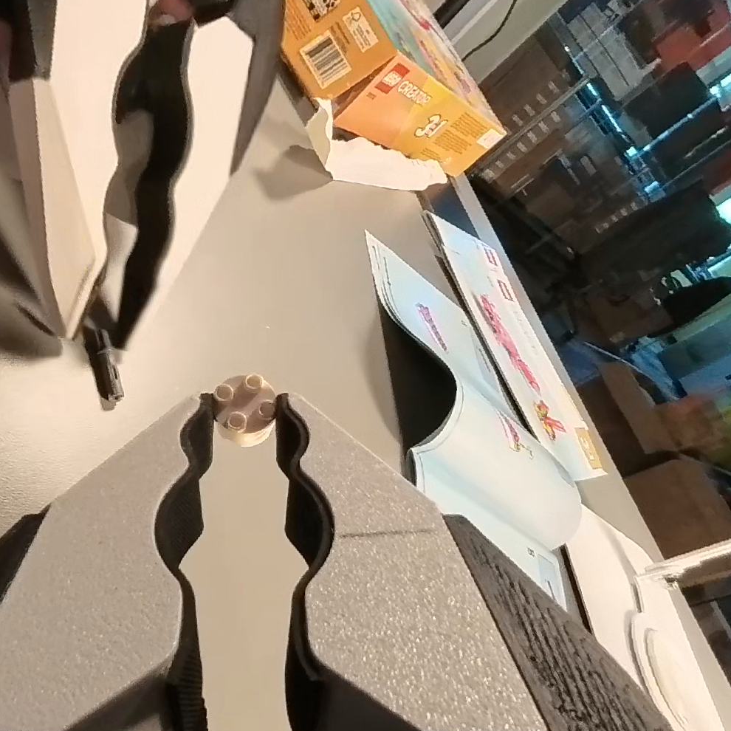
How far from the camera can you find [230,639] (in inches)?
6.06

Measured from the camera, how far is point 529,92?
375.2cm

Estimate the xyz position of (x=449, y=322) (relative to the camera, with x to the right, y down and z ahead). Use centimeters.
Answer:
(4.9, -2.5, 43.4)

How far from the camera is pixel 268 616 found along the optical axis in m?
0.169

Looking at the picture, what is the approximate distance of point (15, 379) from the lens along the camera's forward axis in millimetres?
145

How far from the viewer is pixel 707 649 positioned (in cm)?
50.1

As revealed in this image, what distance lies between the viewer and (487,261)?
22.71 inches

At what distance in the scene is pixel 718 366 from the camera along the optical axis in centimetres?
512.3

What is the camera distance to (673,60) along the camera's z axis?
3898 mm

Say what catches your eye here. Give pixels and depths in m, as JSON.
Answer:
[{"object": "round off-white studded brick", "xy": [244, 419], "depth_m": 0.139}, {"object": "orange box", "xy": [382, 66], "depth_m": 0.425}]

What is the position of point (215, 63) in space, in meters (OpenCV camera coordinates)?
(-0.047, -0.087, 0.184)
